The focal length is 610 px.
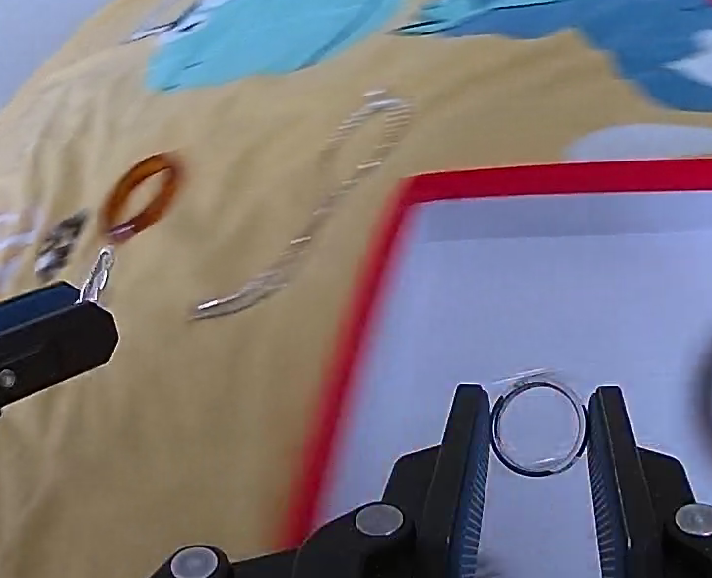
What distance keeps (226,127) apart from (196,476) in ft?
0.862

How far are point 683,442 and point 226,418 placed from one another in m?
0.191

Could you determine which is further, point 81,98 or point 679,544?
point 81,98

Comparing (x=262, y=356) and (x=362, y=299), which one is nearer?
(x=362, y=299)

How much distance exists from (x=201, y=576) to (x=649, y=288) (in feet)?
0.651

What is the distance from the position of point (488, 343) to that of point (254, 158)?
0.737 ft

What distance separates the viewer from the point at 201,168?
0.413 m

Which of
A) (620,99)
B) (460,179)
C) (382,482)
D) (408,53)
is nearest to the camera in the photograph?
(382,482)

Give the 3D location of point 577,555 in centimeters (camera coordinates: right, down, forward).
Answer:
(6.5, 8.7, 17.2)

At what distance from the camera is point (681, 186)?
20.4 centimetres

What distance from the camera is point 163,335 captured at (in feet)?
1.073

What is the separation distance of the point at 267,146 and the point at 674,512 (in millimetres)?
361

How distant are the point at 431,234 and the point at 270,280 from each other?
92 millimetres

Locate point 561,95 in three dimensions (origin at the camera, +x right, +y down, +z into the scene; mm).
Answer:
(106, -104, 298)

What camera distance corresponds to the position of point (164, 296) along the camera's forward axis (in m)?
0.348

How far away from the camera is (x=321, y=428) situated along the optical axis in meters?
0.204

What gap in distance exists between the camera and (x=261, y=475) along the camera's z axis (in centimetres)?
24.3

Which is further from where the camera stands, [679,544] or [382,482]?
[382,482]

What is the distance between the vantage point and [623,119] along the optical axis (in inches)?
10.55

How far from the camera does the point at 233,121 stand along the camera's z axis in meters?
0.433

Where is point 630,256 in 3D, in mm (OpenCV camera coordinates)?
(109, -13, 225)

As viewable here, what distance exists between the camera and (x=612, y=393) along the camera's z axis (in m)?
0.102

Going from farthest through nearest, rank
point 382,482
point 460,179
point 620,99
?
point 620,99
point 460,179
point 382,482
